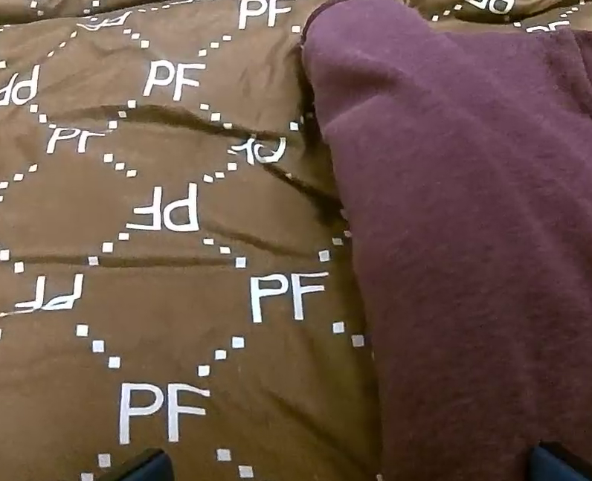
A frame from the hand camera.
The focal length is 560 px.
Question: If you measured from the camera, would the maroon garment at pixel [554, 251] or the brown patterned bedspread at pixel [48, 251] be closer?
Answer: the maroon garment

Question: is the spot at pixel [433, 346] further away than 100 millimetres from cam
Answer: yes

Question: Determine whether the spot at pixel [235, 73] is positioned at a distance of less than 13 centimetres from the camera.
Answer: no

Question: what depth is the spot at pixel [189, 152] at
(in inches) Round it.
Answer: 11 inches

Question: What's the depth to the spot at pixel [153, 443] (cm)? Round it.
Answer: 17 centimetres

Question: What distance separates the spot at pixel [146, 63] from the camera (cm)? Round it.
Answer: 30 centimetres

